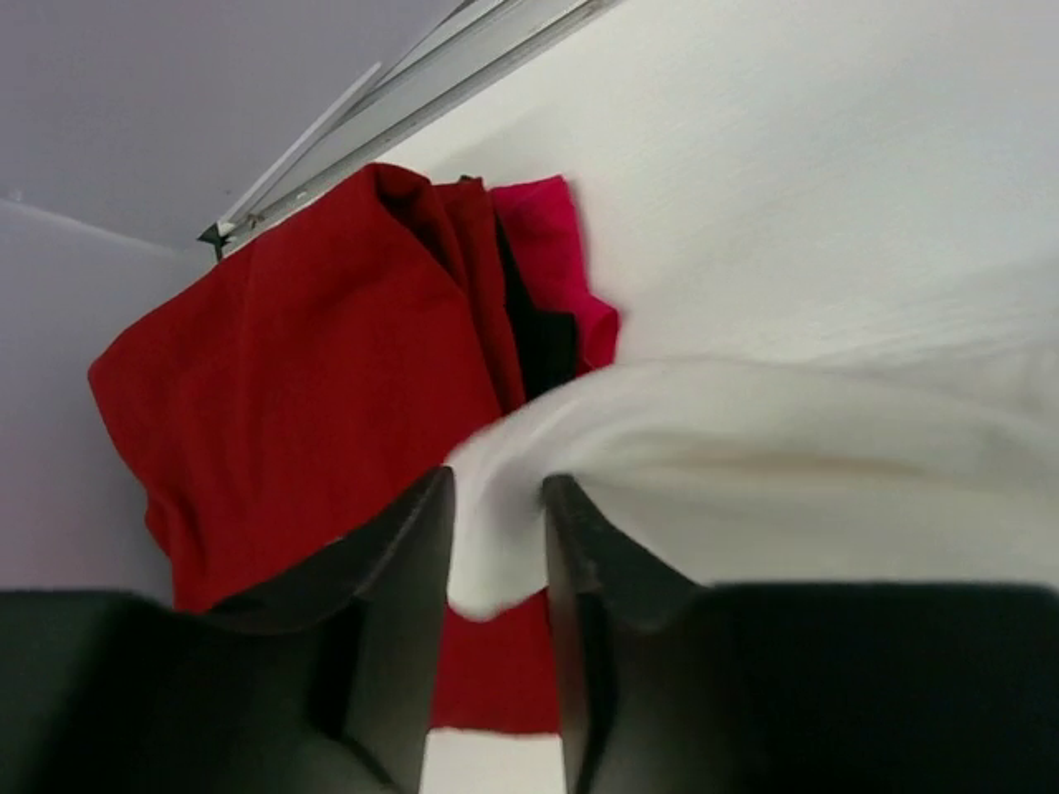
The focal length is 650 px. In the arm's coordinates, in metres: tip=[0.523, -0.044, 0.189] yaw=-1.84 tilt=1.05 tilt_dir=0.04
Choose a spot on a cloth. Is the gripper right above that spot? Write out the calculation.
Cloth: at (538, 214)
Going straight down, the gripper lands at: (676, 475)
Gap right in the image ≈ -0.056 m
Gap up in the image ≈ 0.120 m
Image right, in the arm's axes = (cos(yaw), sin(yaw)) = (cos(-1.84), sin(-1.84)) = (-0.266, -0.964)
Image up, in the arm's axes = (-sin(yaw), cos(yaw)) = (0.964, -0.266)
Move = gap right * image right + gap up * image up = -0.056 * (-0.266, -0.964) + 0.120 * (0.964, -0.266) = (0.131, 0.022) m
New position = tip + move = (0.523, -0.044) + (0.131, 0.022) = (0.654, -0.022) m
Length of the move = sqrt(0.131^2 + 0.022^2) = 0.133 m
Lined up (within 0.02 m)? 0.133 >= 0.02, so no
